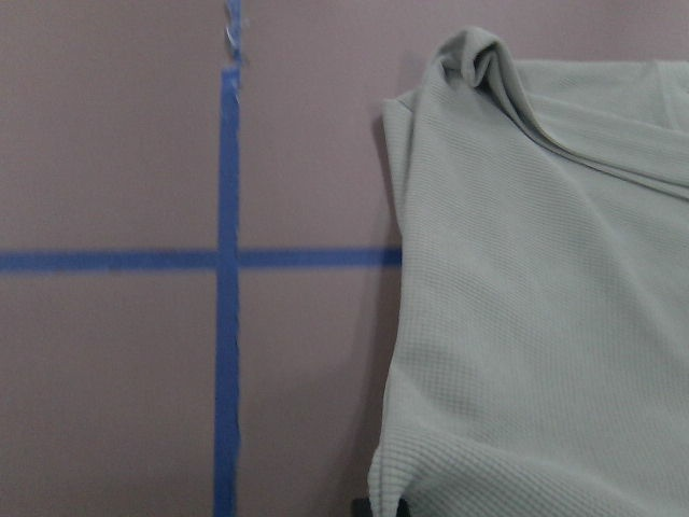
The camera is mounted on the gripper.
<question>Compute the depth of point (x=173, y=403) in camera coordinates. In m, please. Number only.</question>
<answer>0.206</answer>
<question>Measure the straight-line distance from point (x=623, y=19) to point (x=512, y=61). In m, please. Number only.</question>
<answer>0.109</answer>
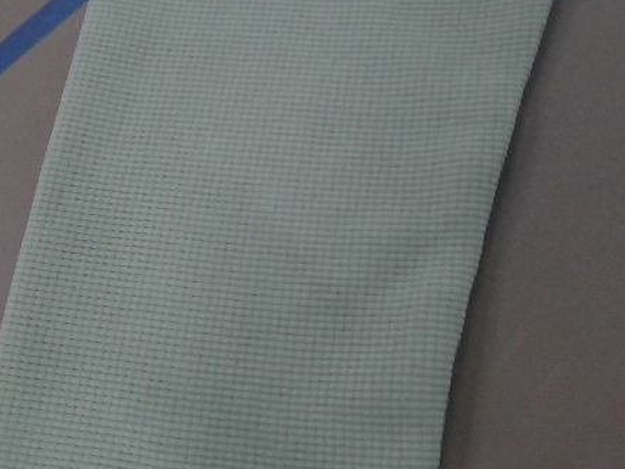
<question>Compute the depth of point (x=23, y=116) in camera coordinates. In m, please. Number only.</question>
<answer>0.208</answer>
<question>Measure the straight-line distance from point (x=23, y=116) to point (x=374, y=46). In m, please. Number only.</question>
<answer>0.111</answer>
